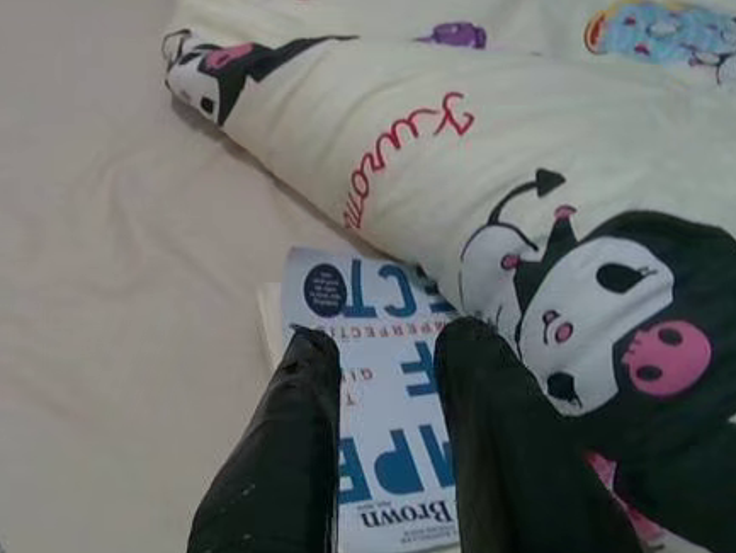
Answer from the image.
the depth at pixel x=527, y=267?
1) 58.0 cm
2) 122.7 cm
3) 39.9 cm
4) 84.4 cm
3)
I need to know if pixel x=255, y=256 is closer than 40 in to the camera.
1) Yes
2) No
1)
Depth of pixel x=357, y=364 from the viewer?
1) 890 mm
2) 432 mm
2)
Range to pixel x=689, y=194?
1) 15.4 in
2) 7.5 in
1)
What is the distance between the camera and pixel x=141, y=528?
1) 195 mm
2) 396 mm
2)
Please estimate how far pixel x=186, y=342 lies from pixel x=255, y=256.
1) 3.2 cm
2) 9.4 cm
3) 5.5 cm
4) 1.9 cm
2)
